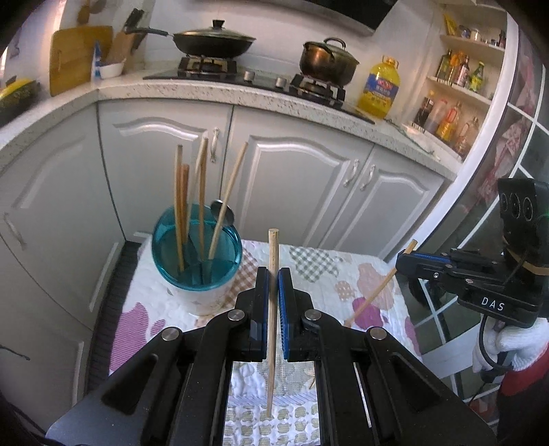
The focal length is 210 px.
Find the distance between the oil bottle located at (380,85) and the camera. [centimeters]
about 77.5 centimeters
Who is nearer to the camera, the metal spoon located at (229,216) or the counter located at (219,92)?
the metal spoon
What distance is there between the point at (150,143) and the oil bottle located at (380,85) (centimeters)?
about 103.3 centimeters
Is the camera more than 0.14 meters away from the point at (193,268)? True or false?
true
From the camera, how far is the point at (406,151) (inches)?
about 22.8 inches
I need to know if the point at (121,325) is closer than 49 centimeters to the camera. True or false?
true
